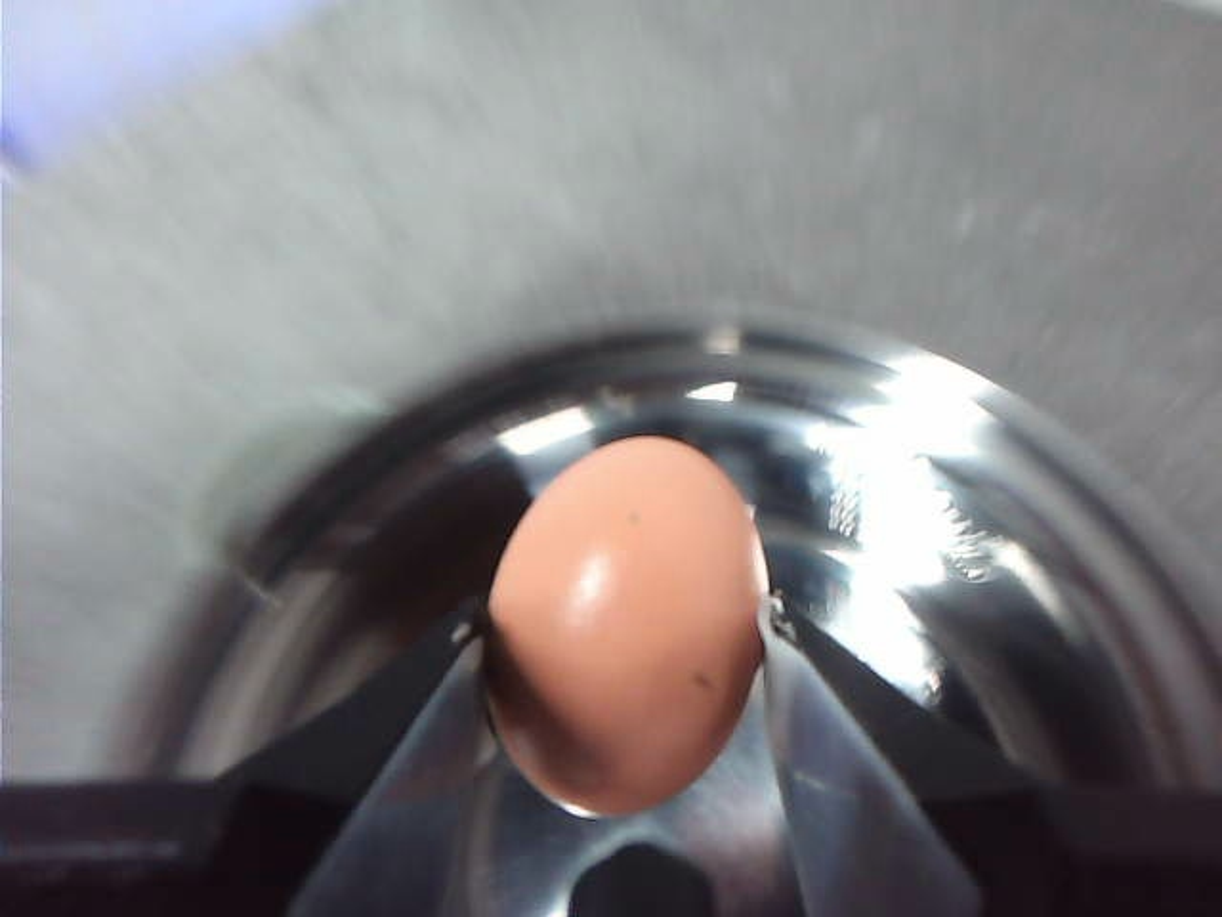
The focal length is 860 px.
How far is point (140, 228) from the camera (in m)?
0.524
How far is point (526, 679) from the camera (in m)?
0.117
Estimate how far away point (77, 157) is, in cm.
58.1
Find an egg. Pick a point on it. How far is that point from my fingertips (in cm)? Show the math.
Where the fingertips would meet: at (625, 621), depth ≈ 13.4 cm
Egg: at (629, 616), depth ≈ 11.3 cm
Ahead = object depth - fingertip depth = 11.3 - 13.4 = -2.1 cm
Right of the fingertips ≈ 0.0 cm
Down from the fingertips ≈ -0.5 cm
Straight-line distance = sqrt(ahead^2 + right^2 + down^2) = sqrt((-2.1)^2 + 0.0^2 + (-0.5)^2) = 2.2 cm
